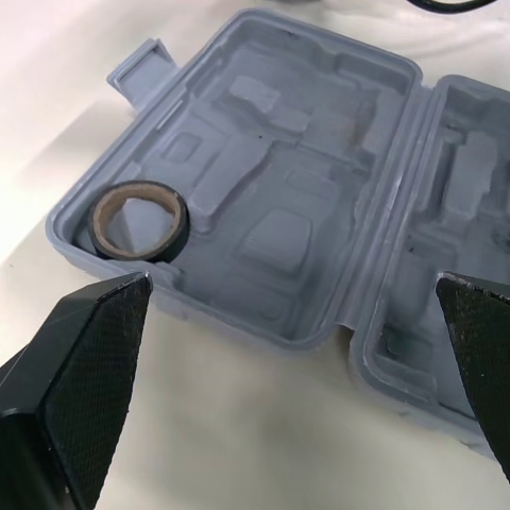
> Please work out how wide the black tape roll is. In cm, please. Format: JSON
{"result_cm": 4.2}
